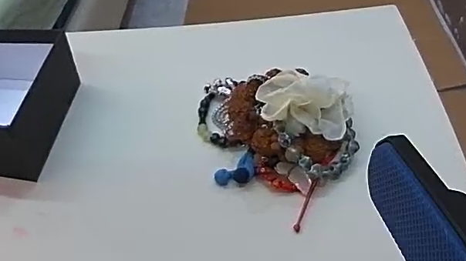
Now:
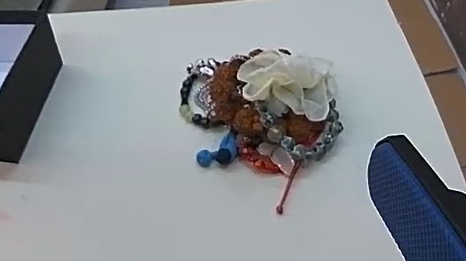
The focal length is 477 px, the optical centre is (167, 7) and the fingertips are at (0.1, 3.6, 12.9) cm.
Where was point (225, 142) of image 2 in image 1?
[243, 162]
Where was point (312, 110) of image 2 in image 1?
[328, 129]
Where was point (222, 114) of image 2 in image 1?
[240, 134]
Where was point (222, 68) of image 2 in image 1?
[240, 88]
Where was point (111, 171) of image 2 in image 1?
[128, 189]
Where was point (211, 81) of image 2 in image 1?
[228, 101]
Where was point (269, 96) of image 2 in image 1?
[287, 116]
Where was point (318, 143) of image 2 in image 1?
[334, 162]
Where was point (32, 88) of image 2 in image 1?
[50, 107]
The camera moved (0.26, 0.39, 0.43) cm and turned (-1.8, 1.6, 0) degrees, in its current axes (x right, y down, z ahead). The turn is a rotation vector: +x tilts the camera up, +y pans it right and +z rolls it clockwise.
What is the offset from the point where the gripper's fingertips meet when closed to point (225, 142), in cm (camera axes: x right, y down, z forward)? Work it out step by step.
Same point in image 1: (243, 162)
Lens distortion: small
Without the rotation = (243, 162) rotated by (1.8, -1.6, 0) degrees = (229, 145)
Shift in x = 229 − 225 = 4 px, too small to triangulate
Estimated depth ≈ 31.2 cm
Right of the camera ≈ 4.0 cm
Down from the camera ≈ 9.2 cm
From the fingertips = (right, down, depth) − fingertips = (4.0, 9.2, 31.2) − (0.1, 3.6, 12.9) = (3.9, 5.6, 18.3) cm
Is that point where the fingertips would close? no
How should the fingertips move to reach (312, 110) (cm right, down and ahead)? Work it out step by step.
Same point in image 1: (328, 129)
Lens distortion: too large to triangulate
Estimated depth ≈ 29.2 cm
Right of the camera ≈ 9.3 cm
Down from the camera ≈ 6.7 cm
From the fingertips = (right, down, depth) − fingertips = (9.3, 6.7, 29.2) − (0.1, 3.6, 12.9) = (9.2, 3.1, 16.3) cm
Is that point where the fingertips would close? no
